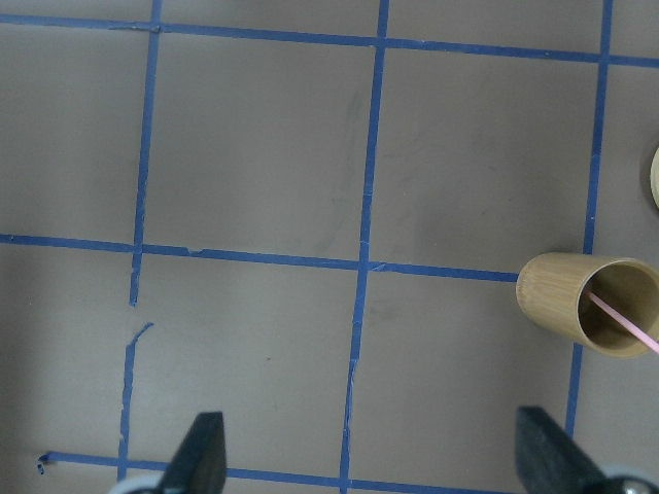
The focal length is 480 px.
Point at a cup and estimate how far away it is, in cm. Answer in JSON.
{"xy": [554, 280], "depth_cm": 43.2}
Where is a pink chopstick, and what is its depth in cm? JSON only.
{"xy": [623, 321], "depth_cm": 40.6}
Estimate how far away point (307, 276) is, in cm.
52.1
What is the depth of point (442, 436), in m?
0.523
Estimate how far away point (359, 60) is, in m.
0.512
